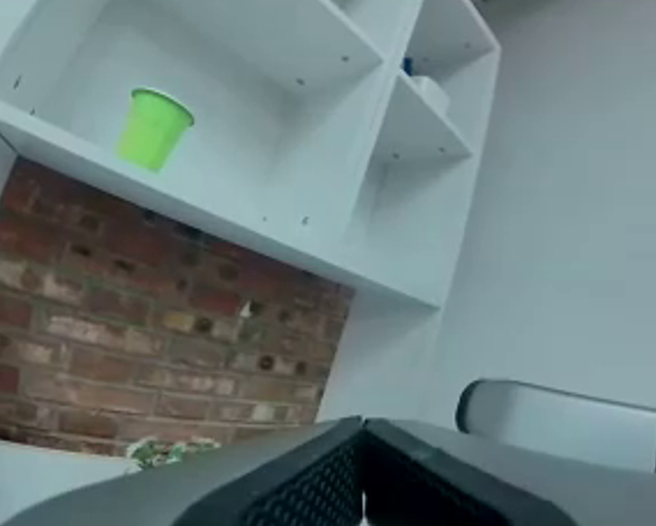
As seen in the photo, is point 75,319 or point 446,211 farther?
point 446,211

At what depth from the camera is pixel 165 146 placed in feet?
1.15

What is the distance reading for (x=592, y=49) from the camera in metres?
0.82

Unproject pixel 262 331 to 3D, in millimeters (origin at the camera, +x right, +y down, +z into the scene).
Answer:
(-148, 152, 773)

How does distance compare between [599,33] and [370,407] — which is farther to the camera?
[599,33]

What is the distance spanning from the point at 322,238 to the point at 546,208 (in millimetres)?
713

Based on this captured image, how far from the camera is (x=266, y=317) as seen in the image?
2.551 ft

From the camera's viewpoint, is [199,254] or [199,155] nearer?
[199,155]

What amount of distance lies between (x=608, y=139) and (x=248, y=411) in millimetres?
1161

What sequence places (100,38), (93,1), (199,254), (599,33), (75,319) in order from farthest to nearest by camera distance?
(599,33), (199,254), (75,319), (100,38), (93,1)

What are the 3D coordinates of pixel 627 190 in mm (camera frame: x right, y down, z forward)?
(740, -181, 678)

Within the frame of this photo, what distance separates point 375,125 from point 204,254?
408 millimetres

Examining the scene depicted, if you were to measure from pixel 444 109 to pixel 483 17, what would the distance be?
103.9cm

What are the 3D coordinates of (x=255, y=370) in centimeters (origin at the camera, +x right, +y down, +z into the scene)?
(-16.6, 24.3, 77.3)

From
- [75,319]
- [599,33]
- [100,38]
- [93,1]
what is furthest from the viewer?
[599,33]

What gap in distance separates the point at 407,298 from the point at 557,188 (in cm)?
58.5

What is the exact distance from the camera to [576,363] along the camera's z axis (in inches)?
26.65

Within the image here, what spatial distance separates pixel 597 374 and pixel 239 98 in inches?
37.50

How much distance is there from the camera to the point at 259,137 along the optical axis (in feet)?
2.10

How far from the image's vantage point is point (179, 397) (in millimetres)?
668

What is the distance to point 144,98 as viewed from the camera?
322 millimetres

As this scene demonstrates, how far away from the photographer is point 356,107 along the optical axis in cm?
50.2

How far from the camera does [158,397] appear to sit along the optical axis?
64.1cm
